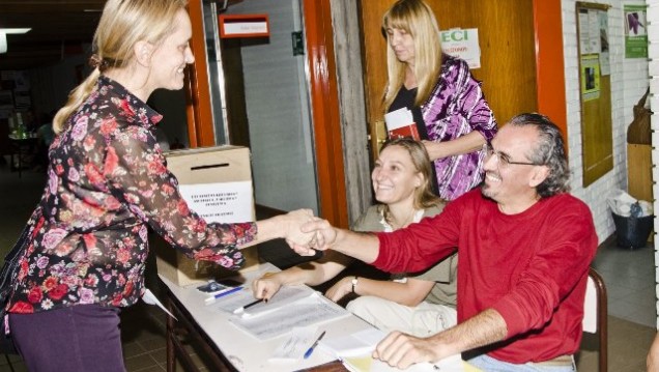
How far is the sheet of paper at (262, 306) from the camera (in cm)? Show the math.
Endpoints: (211, 304), (309, 295)
Physical size: about 34.6 cm
Apparent size = sqrt((309 - 211)^2 + (304 - 295)^2) = 98 px
Focal length: about 670 px
Distance from the camera = focal length * physical size / apparent size = 670 * 34.6 / 98 = 236.6 cm
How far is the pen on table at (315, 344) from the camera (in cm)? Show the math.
Endpoints: (325, 330), (304, 358)
Physical size: about 9.5 cm
Apparent size = sqrt((325 - 304)^2 + (358 - 330)^2) = 35 px
Distance from the camera = focal length * physical size / apparent size = 670 * 9.5 / 35 = 181.9 cm
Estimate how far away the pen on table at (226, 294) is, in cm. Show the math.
Endpoints: (205, 301), (242, 285)
Physical size: about 14.8 cm
Apparent size = sqrt((242 - 205)^2 + (301 - 285)^2) = 40 px
Distance from the camera = focal length * physical size / apparent size = 670 * 14.8 / 40 = 247.9 cm
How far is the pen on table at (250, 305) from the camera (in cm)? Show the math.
Endpoints: (233, 313), (264, 299)
Physical size: about 11.7 cm
Apparent size = sqrt((264 - 233)^2 + (313 - 299)^2) = 34 px
Distance from the camera = focal length * physical size / apparent size = 670 * 11.7 / 34 = 230.6 cm
